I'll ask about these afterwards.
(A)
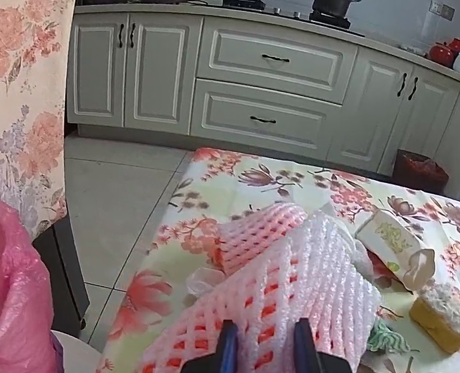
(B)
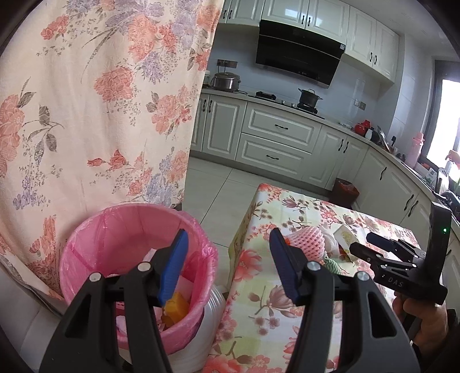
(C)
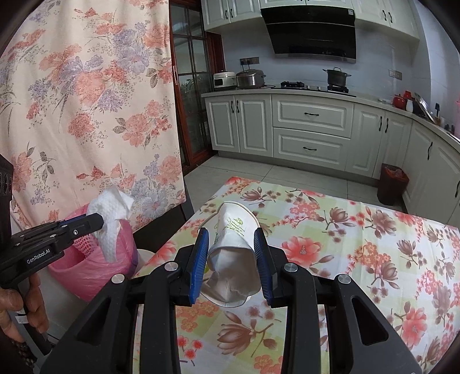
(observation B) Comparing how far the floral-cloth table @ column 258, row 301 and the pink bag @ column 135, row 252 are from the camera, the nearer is the floral-cloth table.
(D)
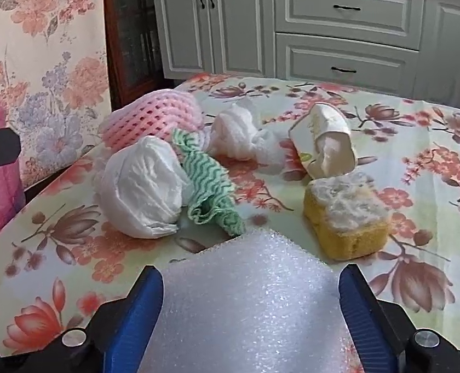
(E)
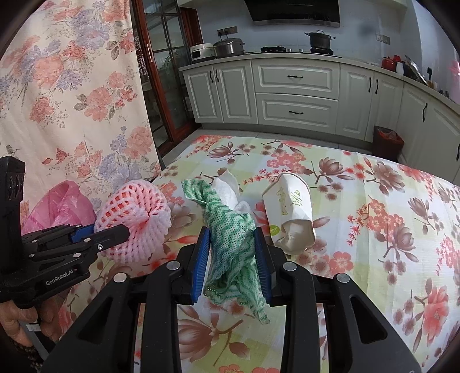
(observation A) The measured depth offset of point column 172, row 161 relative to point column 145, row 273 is 147.7 centimetres.
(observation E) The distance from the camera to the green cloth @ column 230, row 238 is 11.0 centimetres.
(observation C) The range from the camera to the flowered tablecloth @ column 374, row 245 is 25.7 centimetres.
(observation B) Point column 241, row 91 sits 177.6 centimetres from the camera.
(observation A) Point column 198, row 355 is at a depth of 11.1 centimetres.
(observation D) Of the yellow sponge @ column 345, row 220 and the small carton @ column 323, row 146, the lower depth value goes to the yellow sponge.
